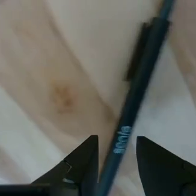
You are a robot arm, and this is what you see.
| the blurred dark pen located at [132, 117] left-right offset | 0.8 cm to the right |
